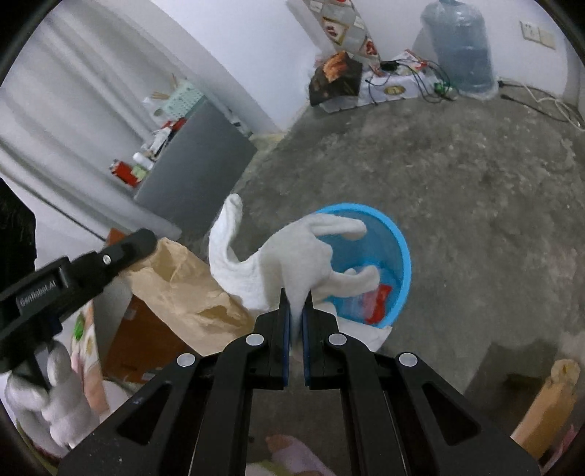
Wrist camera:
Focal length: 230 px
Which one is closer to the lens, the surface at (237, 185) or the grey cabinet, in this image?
The grey cabinet
